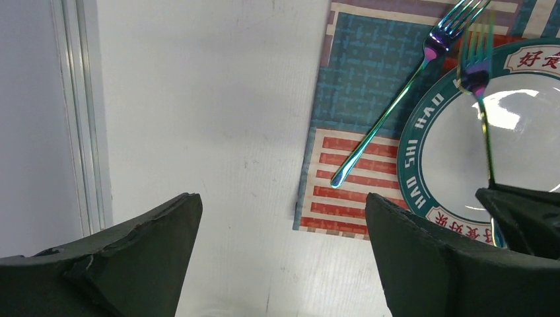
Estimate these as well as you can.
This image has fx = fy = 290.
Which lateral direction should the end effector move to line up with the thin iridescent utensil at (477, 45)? right
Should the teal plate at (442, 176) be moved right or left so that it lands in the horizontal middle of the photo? left
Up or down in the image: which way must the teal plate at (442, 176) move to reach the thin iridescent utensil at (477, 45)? up
